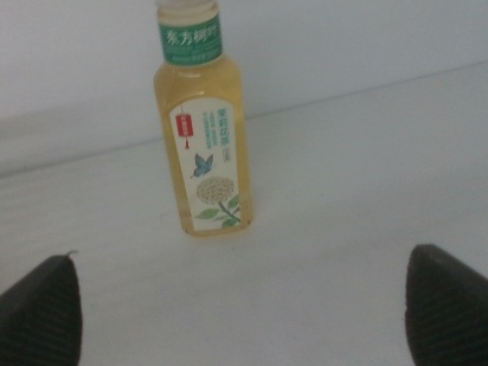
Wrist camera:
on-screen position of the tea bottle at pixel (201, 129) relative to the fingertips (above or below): above
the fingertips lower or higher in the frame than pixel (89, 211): lower
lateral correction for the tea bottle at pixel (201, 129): left
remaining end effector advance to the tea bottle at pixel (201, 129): 26 centimetres
